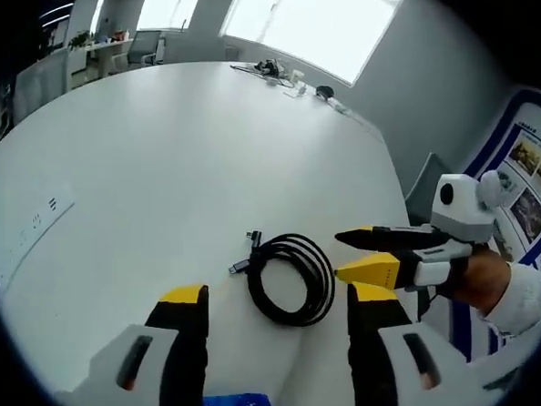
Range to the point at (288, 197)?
I'd say 31.7 cm.
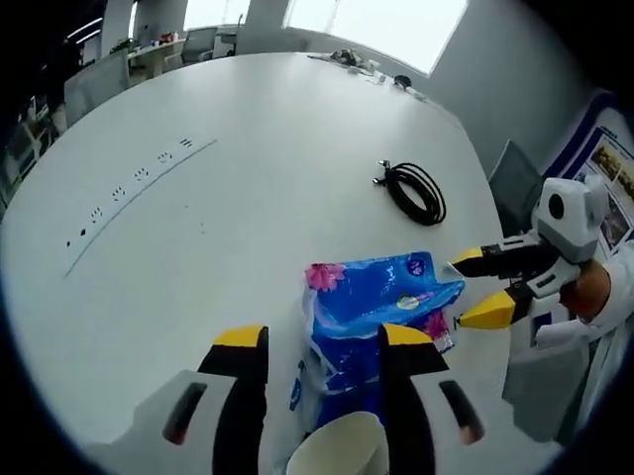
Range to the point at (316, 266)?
I'd say 16.6 cm.
